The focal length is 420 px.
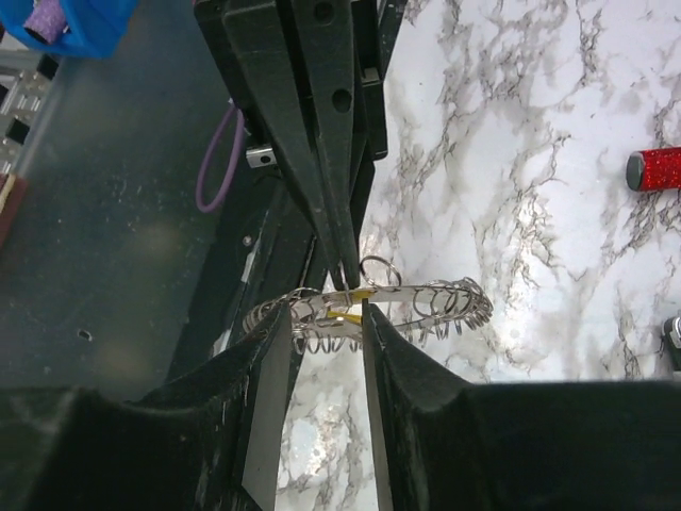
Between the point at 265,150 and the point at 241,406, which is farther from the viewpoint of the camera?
the point at 265,150

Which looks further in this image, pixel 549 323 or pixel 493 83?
pixel 493 83

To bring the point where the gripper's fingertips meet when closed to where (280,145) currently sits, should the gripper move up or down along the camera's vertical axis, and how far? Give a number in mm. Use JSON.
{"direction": "up", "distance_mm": 67}

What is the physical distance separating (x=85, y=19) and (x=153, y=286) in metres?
0.396

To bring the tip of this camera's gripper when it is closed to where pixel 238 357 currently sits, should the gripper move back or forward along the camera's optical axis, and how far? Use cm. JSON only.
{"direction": "back", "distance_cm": 5.2}

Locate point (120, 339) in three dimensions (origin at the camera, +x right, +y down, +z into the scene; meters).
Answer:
(-0.274, 0.100, 0.511)

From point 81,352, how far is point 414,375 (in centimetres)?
56.2

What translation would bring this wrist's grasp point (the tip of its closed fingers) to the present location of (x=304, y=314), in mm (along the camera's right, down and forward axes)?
(-12, 7, 50)

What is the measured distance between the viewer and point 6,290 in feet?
1.882

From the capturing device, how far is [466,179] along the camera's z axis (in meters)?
0.461

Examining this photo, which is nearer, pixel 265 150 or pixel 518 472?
pixel 518 472

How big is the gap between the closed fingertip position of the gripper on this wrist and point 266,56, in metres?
0.101

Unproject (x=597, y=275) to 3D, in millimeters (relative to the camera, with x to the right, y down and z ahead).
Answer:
(248, 17, 404)

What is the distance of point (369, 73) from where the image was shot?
201 mm

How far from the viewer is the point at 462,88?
490 mm

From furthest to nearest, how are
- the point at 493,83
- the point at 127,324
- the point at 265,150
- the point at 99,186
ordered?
the point at 99,186 > the point at 127,324 > the point at 493,83 > the point at 265,150

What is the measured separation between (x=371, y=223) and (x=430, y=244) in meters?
0.070

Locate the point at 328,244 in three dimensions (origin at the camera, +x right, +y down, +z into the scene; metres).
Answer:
(-0.007, -0.006, 0.185)

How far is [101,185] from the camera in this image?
582mm

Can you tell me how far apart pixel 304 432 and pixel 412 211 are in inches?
10.35

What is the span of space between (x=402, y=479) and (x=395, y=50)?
55.4 centimetres

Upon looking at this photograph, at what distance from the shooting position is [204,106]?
22.62 inches

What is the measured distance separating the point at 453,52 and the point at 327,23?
411 millimetres

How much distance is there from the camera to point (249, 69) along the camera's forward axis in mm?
163

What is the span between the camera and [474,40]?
504 millimetres

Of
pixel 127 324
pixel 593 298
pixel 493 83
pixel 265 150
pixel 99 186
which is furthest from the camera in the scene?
pixel 99 186

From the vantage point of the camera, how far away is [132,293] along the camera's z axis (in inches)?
20.64
